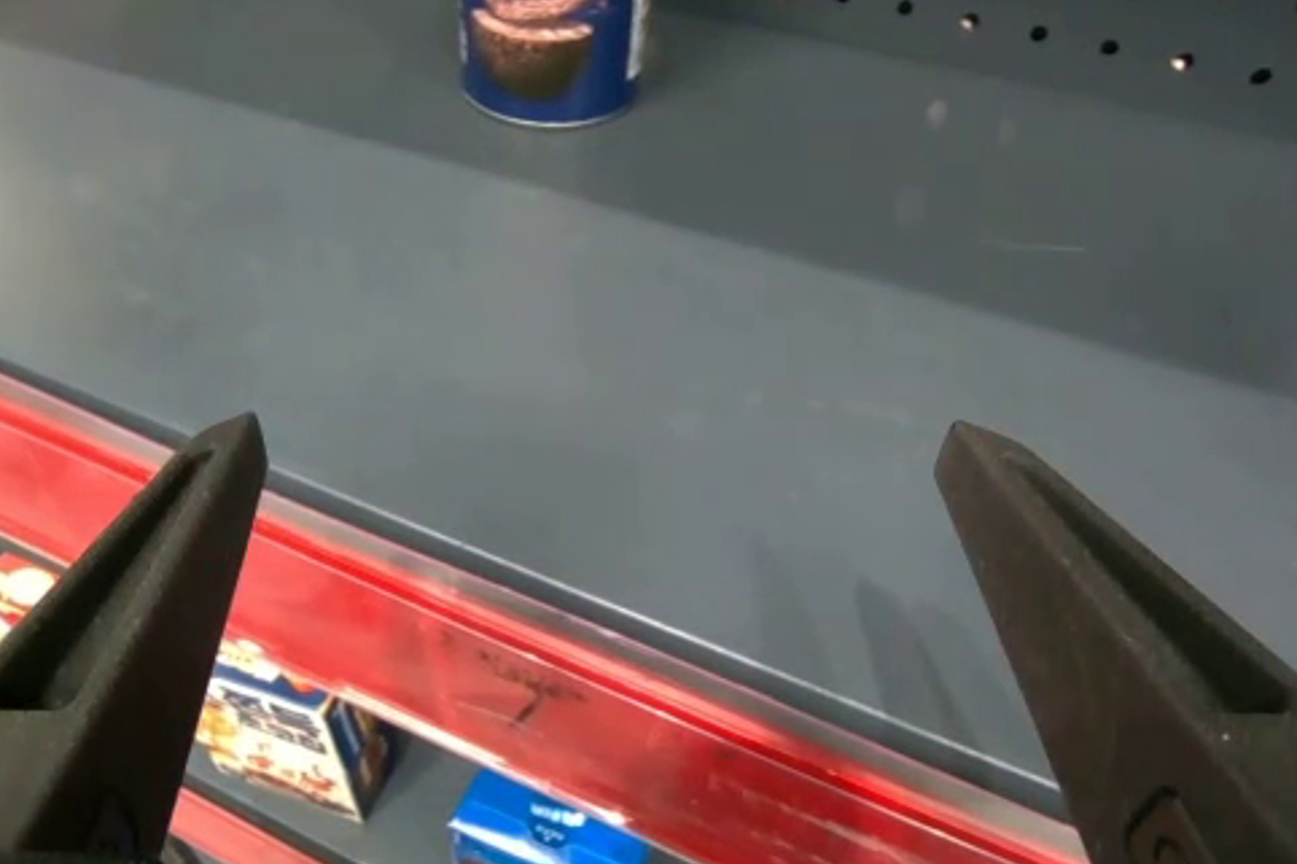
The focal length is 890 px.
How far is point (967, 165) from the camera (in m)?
0.28
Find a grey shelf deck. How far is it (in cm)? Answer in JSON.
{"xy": [622, 340], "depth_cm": 22.7}
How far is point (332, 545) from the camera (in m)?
0.20
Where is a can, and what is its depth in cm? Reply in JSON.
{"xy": [552, 41], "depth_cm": 27.0}
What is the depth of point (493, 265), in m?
0.24
